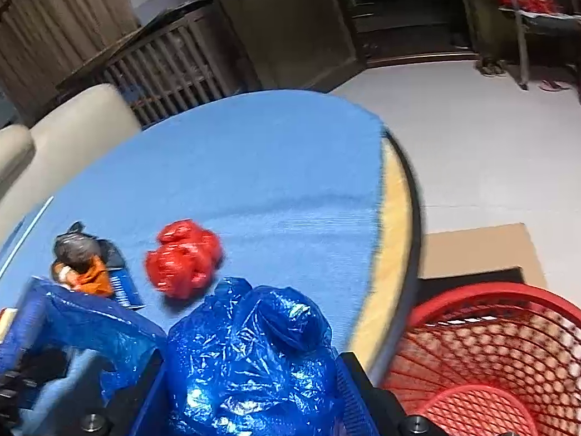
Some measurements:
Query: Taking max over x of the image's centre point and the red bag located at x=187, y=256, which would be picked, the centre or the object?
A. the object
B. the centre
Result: B. the centre
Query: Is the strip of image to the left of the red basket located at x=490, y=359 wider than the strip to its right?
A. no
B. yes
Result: B. yes
